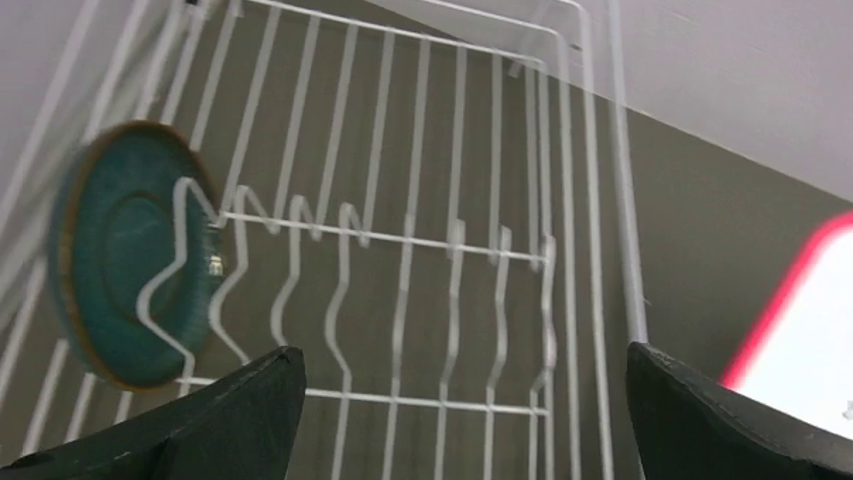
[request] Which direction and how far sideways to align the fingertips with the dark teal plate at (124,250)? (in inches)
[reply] left by 6.5
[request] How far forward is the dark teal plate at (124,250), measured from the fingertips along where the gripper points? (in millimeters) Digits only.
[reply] 104
